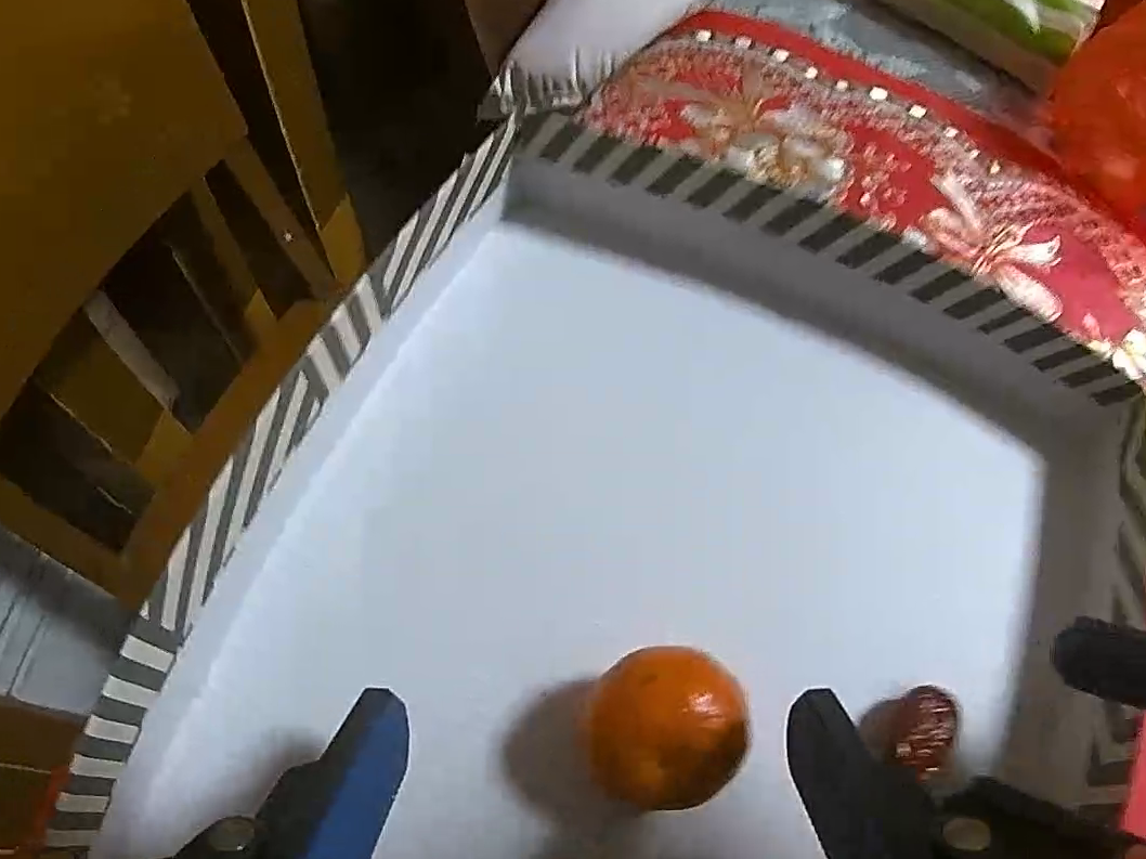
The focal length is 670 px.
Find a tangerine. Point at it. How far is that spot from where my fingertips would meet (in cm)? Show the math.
Where the fingertips would meet: pixel (597, 698), depth ≈ 13.1 cm
Tangerine: pixel (668, 716), depth ≈ 12.1 cm
Forward = object depth - fingertip depth = 12.1 - 13.1 = -1.0 cm
Right of the fingertips ≈ 1.3 cm
Down from the fingertips ≈ 0.1 cm
Total distance = √(forward² + right² + down²) = √((-1.0)² + 1.3² + 0.1²) = 1.6 cm
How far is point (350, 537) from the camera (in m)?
0.16
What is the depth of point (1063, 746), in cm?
14.1
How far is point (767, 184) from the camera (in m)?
0.17
